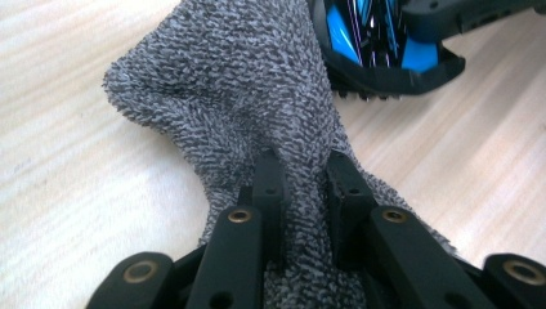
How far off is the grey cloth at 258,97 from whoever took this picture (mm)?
Depth: 81 mm.
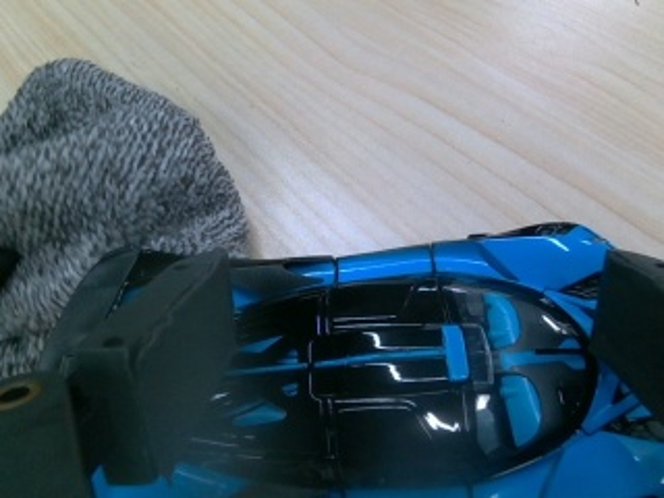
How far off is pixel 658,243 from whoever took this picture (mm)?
Depth: 126 mm.
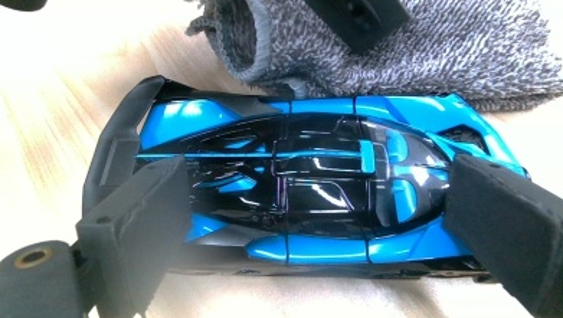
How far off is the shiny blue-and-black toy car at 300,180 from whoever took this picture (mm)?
Depth: 96 mm.
